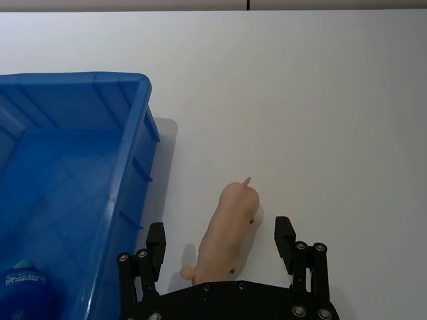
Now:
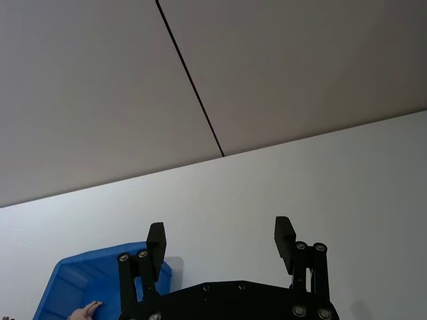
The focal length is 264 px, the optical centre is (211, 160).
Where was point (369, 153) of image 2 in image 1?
out of view
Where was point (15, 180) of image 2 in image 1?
out of view
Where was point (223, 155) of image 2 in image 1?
[248, 7]
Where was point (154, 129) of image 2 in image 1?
out of view
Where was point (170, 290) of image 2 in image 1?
[154, 159]
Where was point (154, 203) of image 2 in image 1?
[138, 48]
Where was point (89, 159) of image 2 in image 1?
out of view
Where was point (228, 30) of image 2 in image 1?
out of view
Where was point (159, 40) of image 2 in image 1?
out of view
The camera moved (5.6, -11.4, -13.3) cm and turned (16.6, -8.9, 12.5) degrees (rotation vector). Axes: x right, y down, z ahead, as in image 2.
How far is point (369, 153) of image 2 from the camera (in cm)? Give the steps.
In image 1: out of view, so can't triangulate
Estimated depth ≈ 45.2 cm
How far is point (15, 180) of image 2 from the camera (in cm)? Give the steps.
In image 1: out of view, so can't triangulate
Estimated depth ≈ 67.0 cm
